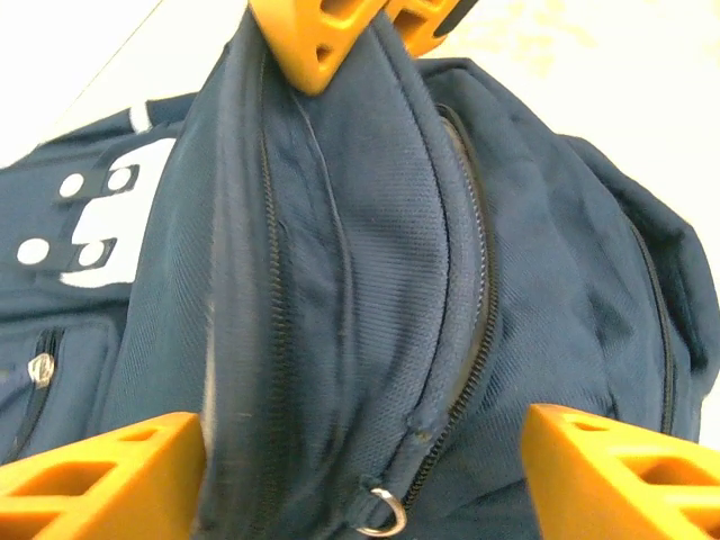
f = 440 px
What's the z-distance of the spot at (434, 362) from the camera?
0.092 m
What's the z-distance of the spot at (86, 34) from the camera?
0.573 m
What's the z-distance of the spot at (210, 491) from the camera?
0.084 m
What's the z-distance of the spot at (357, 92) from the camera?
0.111 m
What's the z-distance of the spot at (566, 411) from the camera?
0.085 m
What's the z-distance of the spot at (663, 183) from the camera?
0.263 m
